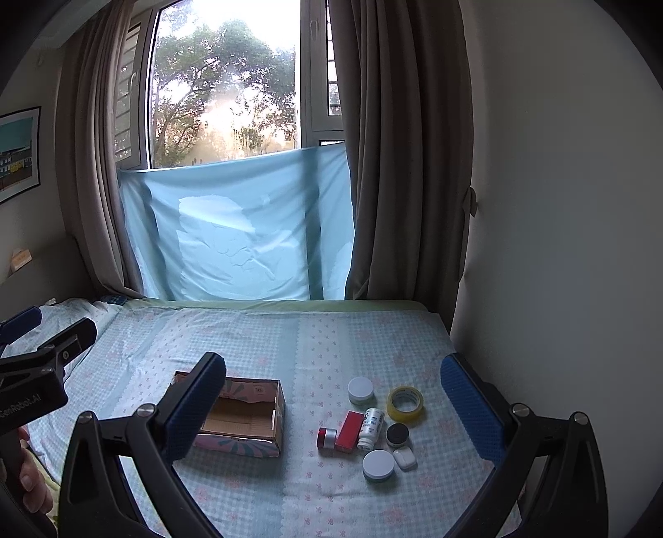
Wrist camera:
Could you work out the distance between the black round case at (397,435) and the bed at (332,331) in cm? Just about 46.2 cm.
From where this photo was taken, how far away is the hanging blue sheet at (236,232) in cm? 119.3 cm.
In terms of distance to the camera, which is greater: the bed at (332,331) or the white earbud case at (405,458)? The bed is deeper.
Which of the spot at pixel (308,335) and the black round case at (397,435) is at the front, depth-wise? The black round case at (397,435), by the look of it.
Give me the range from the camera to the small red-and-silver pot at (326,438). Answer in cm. About 51.0 cm from the camera.
